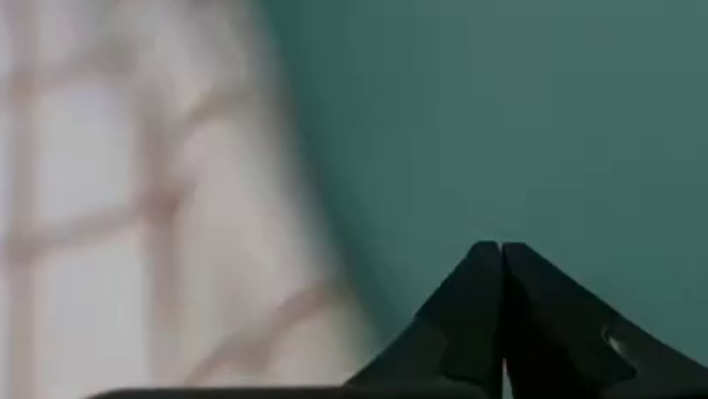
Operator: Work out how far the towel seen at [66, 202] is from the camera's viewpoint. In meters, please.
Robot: about 0.228 m
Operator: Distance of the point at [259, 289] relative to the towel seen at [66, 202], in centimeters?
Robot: about 8.5 cm
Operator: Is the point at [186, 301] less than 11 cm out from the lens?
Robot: no
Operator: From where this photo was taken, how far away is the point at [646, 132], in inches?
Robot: about 6.8 in
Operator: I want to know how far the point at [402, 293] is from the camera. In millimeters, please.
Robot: about 185 mm
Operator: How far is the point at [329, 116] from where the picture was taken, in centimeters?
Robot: about 20.8 cm
